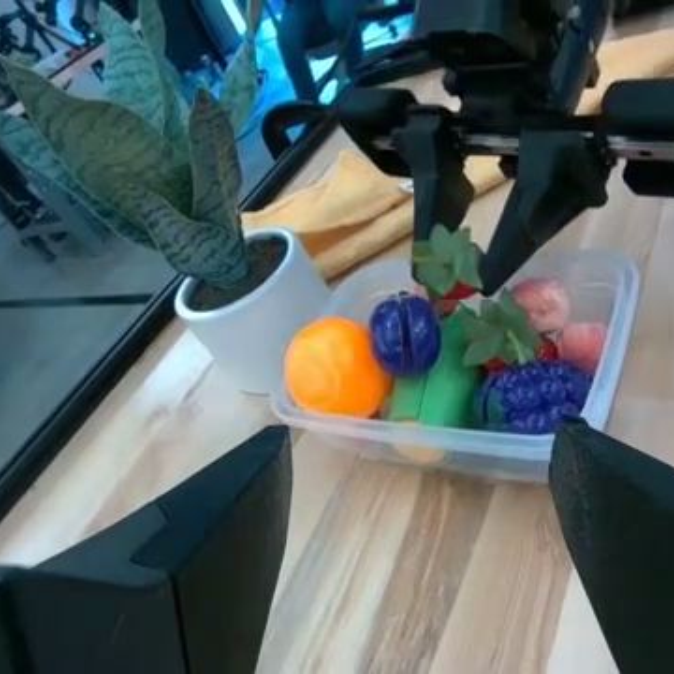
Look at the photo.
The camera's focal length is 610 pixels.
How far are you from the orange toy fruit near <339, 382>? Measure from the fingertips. 188 mm
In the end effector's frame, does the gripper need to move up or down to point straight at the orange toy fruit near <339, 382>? down
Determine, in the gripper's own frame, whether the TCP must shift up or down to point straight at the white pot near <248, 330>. down
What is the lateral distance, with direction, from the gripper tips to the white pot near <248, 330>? left 81 mm
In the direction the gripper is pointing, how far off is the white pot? 265 mm
